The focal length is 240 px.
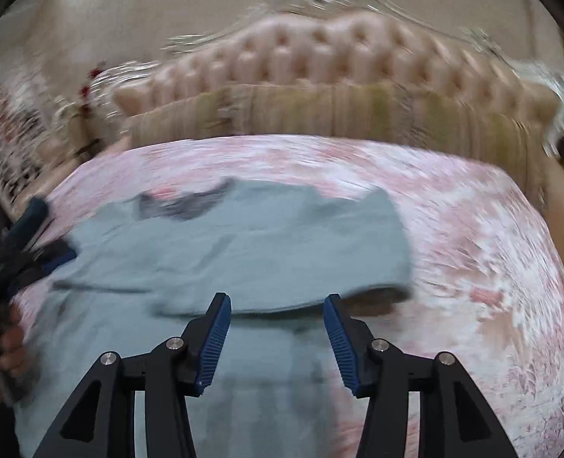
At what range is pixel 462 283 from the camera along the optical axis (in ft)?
0.549

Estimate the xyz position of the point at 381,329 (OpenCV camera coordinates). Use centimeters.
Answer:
(7.5, 7.5, 15.5)

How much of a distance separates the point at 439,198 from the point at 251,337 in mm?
272

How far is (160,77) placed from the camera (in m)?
0.827

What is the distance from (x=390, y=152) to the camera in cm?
34.7

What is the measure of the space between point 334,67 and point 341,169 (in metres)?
0.543

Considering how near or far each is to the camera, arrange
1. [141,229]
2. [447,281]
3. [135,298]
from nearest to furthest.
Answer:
[447,281] < [135,298] < [141,229]

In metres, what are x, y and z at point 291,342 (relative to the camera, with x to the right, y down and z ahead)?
(0.007, 0.080, 0.154)

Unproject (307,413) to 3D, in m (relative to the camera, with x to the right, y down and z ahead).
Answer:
(0.017, 0.116, 0.115)

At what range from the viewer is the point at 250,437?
0.347ft

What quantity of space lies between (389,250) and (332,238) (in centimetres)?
6.5

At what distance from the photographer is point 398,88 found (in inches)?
20.93

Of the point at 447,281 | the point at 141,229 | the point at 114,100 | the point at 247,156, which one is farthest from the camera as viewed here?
the point at 114,100

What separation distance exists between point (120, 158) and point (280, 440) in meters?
0.714

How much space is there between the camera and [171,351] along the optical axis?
0.063m

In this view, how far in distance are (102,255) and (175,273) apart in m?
0.135

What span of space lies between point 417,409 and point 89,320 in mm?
309

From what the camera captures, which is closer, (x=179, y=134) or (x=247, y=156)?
(x=247, y=156)

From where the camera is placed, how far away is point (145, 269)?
219mm

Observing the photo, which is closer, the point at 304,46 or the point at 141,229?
the point at 141,229

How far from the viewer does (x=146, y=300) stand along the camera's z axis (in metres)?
0.192

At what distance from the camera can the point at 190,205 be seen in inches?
11.45

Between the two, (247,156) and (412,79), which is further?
(412,79)
